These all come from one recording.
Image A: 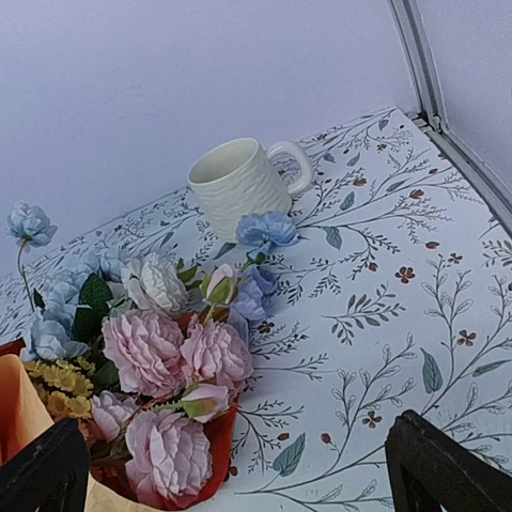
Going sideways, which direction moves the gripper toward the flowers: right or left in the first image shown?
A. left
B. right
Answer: A.
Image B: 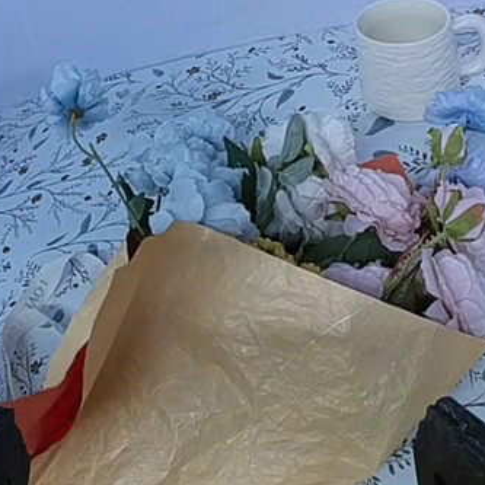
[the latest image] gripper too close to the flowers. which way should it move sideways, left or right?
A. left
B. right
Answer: A.
